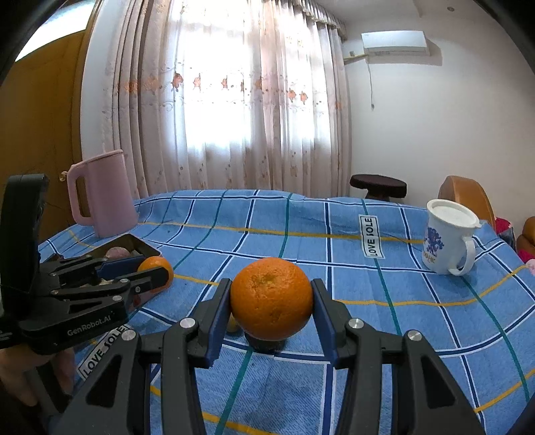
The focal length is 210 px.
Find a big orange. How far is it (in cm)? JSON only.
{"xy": [270, 292], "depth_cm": 9.7}
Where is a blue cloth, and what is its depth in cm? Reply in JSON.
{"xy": [227, 237], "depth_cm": 38.4}
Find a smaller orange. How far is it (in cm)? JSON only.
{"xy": [153, 262], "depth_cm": 17.6}
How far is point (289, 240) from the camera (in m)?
0.36
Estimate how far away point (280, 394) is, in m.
0.13
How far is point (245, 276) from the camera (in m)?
0.11
